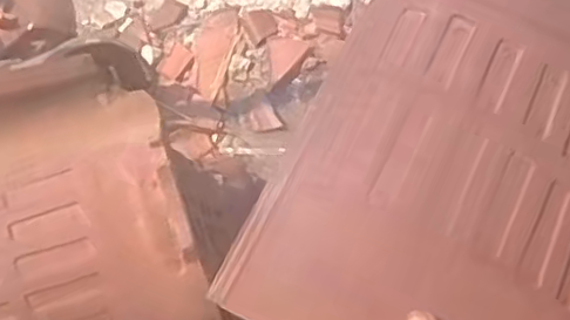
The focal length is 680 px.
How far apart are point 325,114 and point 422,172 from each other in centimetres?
7.3

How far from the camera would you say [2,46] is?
155.5 cm

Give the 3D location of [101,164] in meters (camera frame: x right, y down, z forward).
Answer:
(-0.179, 0.005, 0.666)

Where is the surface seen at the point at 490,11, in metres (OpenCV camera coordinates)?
(0.137, -0.099, 0.447)

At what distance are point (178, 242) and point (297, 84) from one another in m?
0.93

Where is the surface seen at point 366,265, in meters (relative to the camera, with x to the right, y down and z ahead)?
(0.049, 0.063, 0.404)

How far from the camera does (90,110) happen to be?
714mm

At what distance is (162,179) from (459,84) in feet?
1.08

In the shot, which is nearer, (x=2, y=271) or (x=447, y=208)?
(x=447, y=208)

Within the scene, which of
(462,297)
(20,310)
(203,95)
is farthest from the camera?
(203,95)

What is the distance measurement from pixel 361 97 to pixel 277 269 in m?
0.12

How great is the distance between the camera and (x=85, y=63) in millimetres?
705

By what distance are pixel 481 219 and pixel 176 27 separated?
51.28 inches

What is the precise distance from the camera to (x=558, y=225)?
1.409ft

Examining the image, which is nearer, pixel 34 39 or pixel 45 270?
pixel 45 270

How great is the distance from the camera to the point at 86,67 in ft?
2.31

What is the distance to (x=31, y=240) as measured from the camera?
64.3 centimetres

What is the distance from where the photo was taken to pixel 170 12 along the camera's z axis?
1659 mm

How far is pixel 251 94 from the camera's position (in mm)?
1532

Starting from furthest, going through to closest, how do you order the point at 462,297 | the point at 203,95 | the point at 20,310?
the point at 203,95, the point at 20,310, the point at 462,297

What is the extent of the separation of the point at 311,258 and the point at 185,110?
1146mm

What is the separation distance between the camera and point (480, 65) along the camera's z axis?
17.13 inches

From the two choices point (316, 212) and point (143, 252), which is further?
point (143, 252)
